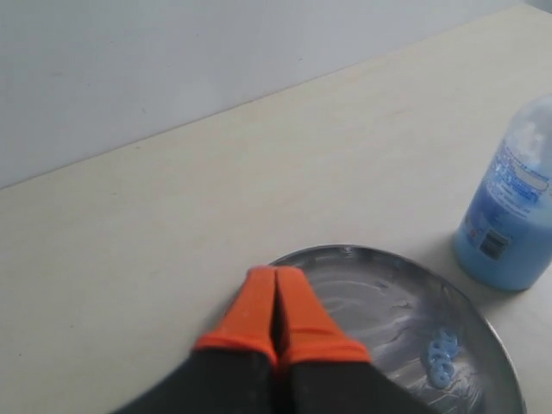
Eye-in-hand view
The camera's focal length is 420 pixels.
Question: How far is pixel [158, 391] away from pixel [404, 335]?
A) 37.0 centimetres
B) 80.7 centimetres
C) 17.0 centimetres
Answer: A

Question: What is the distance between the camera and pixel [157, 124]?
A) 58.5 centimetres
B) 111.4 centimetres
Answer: A

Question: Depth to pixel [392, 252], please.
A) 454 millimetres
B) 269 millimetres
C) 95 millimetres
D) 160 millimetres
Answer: A

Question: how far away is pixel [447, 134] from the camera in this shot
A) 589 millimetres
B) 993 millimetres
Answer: A

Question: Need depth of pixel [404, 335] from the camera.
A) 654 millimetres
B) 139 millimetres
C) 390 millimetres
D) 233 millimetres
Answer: C

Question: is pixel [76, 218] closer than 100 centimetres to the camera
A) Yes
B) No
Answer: A

